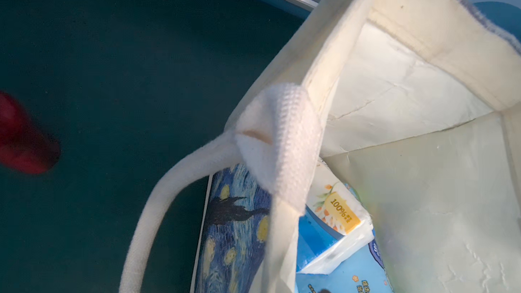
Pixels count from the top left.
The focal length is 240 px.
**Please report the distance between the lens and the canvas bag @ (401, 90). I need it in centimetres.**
16.1

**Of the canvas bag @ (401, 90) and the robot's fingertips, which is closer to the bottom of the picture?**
the robot's fingertips

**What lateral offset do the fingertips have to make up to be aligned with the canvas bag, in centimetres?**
right 9.7

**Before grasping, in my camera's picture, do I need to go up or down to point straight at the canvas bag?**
up

